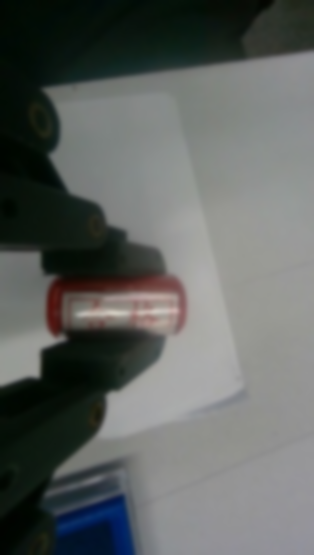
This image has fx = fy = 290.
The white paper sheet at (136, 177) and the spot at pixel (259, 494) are 0.18 meters apart.
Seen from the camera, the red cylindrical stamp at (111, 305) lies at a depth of 0.09 meters.
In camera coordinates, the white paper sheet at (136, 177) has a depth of 0.13 meters.
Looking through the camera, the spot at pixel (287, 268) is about 0.15 meters away.
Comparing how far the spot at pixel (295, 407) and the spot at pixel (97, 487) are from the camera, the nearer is the spot at pixel (97, 487).
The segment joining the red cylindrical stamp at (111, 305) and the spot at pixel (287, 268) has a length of 0.10 meters.
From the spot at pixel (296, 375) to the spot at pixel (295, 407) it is 0.02 meters.
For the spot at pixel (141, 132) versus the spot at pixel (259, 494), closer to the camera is the spot at pixel (141, 132).
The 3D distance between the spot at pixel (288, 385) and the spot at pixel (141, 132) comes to 0.15 meters.
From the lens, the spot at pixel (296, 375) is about 0.15 meters away.
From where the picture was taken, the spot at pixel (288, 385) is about 0.15 meters away.
